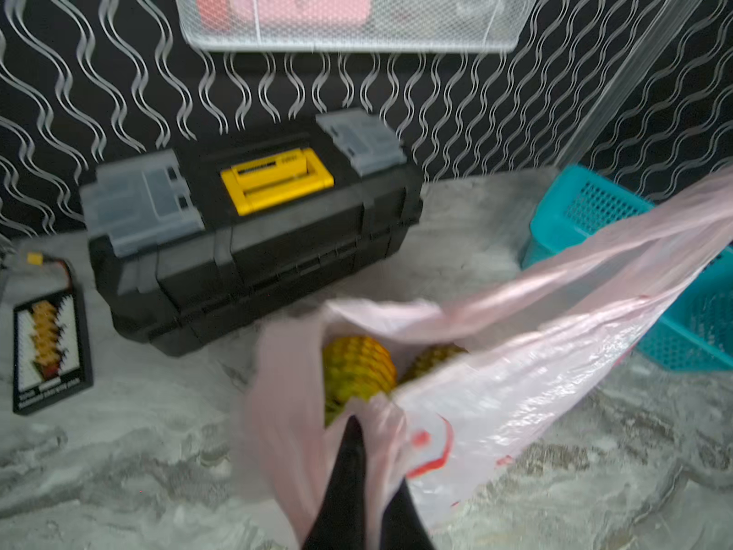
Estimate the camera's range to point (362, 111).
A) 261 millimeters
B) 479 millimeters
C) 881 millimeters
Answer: B) 479 millimeters
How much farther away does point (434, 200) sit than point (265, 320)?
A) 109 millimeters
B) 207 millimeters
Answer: B) 207 millimeters
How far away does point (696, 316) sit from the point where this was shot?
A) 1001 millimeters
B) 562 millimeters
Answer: B) 562 millimeters
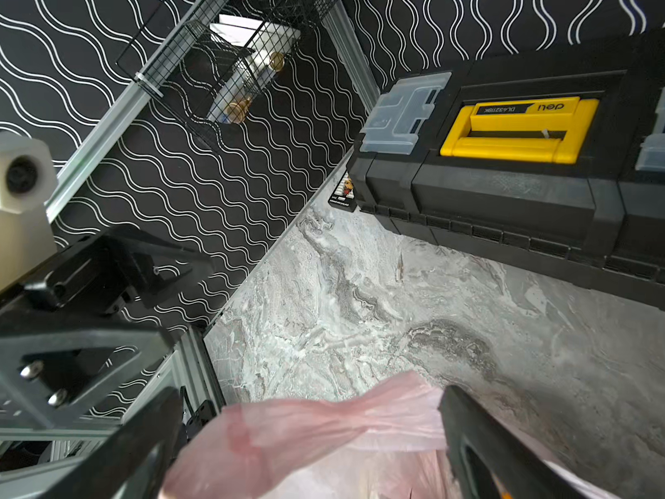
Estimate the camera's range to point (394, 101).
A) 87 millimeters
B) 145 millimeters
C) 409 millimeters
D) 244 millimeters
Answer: C) 409 millimeters
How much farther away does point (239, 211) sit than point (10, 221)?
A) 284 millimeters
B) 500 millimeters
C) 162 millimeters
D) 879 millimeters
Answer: B) 500 millimeters
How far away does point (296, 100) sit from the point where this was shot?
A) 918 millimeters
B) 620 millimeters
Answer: B) 620 millimeters
